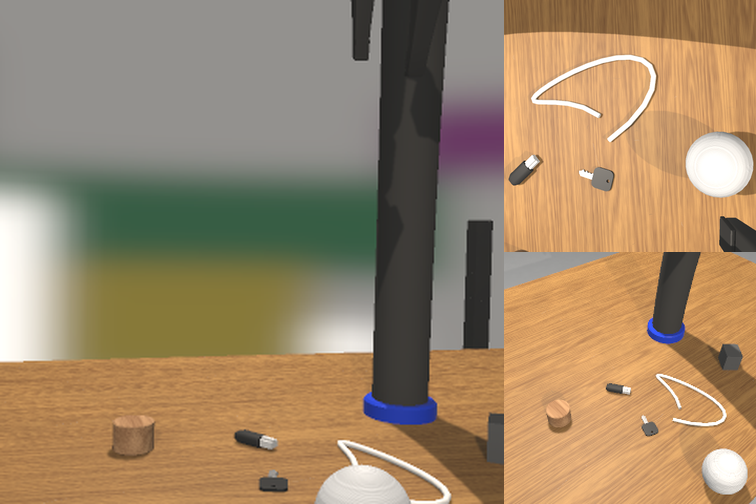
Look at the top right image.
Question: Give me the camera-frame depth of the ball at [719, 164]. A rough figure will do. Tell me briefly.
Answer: Looks like 41 cm.

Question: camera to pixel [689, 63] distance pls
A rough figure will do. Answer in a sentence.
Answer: It's roughly 48 cm from the lens.

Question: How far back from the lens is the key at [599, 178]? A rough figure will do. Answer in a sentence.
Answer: That's 51 cm.

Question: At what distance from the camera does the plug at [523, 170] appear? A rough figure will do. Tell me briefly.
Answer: 54 cm or so.

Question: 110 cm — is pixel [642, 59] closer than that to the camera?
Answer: Yes

